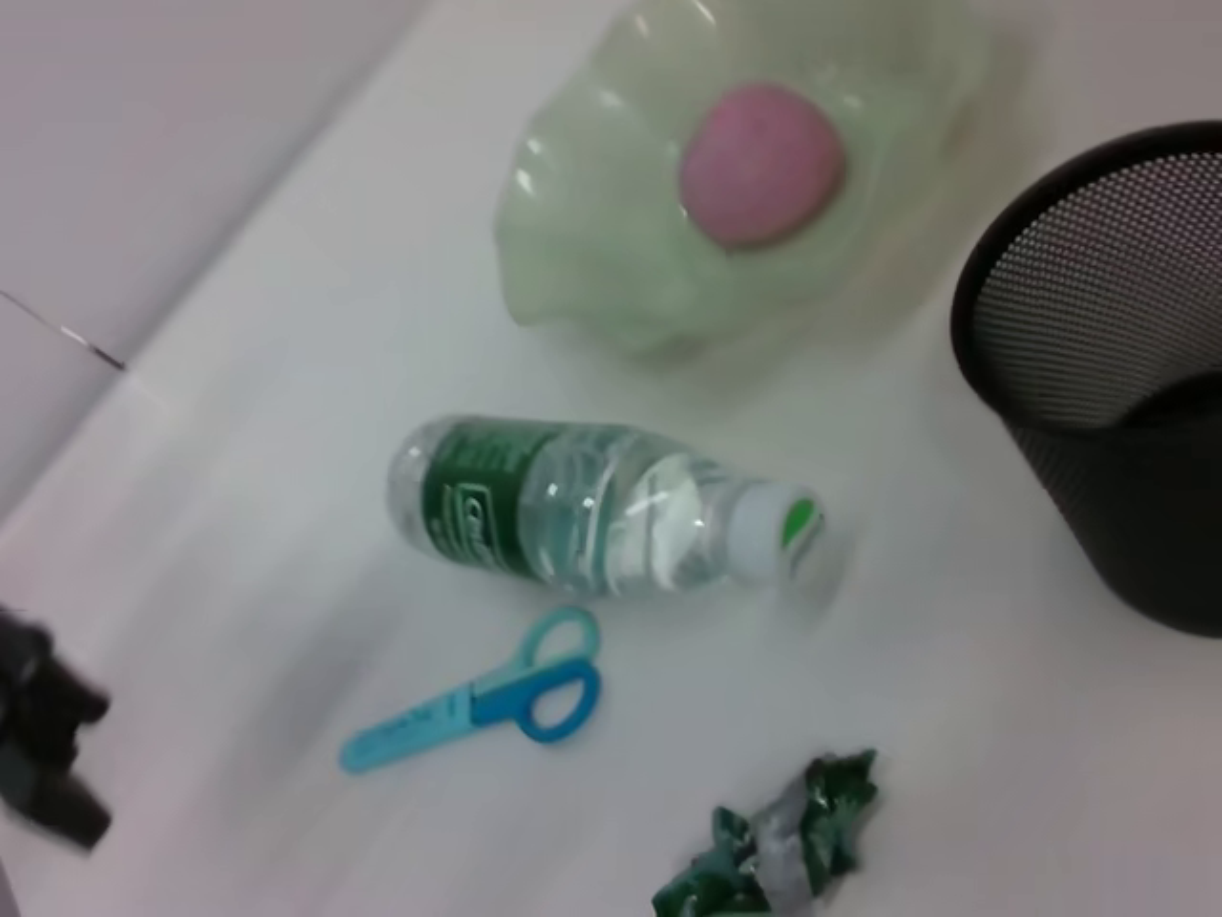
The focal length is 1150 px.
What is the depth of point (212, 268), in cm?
78.8
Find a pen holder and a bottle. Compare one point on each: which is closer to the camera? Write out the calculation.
Pen holder: pixel (1127, 344), depth ≈ 30.7 cm
Bottle: pixel (611, 526), depth ≈ 37.2 cm
Comparison: 30.7 < 37.2
Closer: pen holder
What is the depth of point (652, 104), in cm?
52.3
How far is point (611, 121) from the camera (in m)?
0.523
